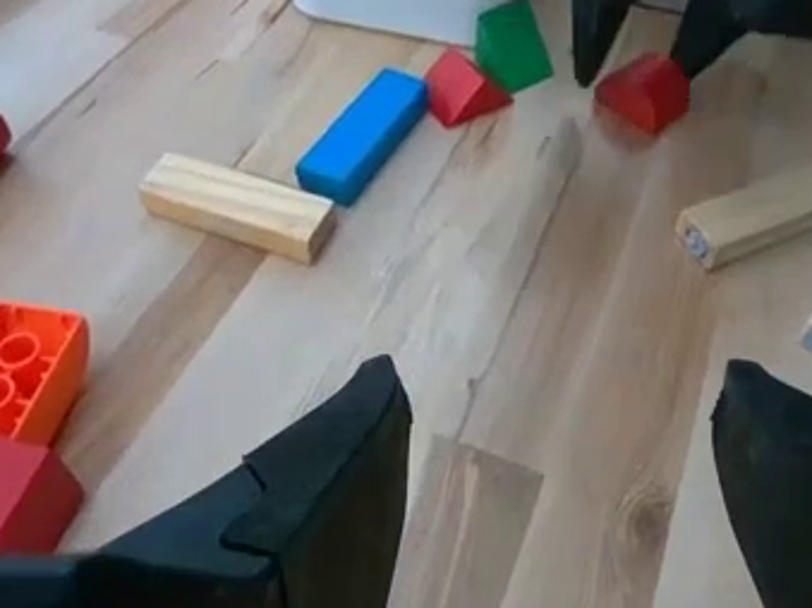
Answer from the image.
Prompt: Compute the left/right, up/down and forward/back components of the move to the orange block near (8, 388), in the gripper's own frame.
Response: 16.4cm left; 6.5cm down; 12.1cm forward.

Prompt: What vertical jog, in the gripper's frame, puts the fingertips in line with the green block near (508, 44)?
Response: 2.9cm up.

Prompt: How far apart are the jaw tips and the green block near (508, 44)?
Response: ~30.1cm.

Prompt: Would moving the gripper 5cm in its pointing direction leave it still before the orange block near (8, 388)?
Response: Yes.

